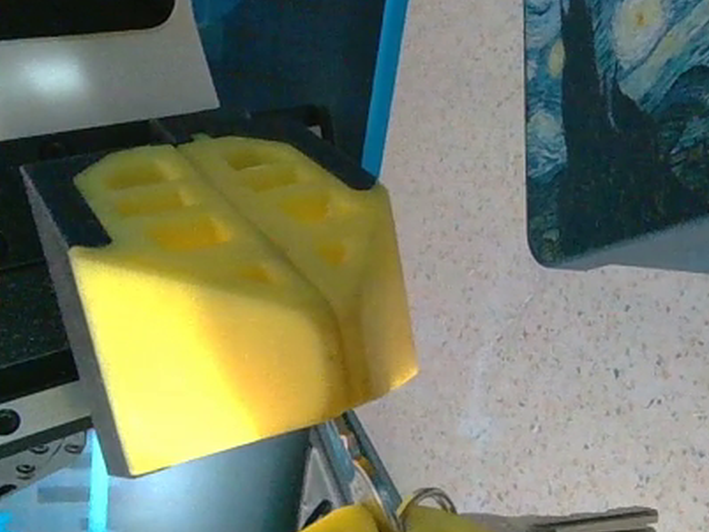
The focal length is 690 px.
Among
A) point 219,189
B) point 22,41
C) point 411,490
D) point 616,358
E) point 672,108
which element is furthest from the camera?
point 411,490

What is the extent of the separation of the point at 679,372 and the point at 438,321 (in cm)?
23.9

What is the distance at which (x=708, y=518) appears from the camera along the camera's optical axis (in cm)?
23.6

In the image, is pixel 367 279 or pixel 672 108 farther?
pixel 672 108

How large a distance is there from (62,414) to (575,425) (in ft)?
0.784

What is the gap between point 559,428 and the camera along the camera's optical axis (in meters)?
0.331

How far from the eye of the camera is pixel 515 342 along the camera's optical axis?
1.246 feet

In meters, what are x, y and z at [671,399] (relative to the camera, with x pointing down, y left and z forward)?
(0.052, -0.123, 0.260)

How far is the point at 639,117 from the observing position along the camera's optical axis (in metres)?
0.181

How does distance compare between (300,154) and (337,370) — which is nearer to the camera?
(337,370)

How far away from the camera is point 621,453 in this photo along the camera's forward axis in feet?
0.937

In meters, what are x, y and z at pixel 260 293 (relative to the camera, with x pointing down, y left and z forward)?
(0.003, 0.012, 0.086)

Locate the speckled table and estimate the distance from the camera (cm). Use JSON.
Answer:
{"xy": [612, 407], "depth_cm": 29.4}

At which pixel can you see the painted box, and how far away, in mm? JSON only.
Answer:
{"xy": [701, 55], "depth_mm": 161}

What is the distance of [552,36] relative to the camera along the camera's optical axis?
226 mm

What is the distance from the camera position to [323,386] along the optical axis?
8.5 centimetres

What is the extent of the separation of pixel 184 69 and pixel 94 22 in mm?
20

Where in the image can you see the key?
(581, 529)

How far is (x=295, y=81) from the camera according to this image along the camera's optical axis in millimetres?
707

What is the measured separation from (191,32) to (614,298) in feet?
0.723
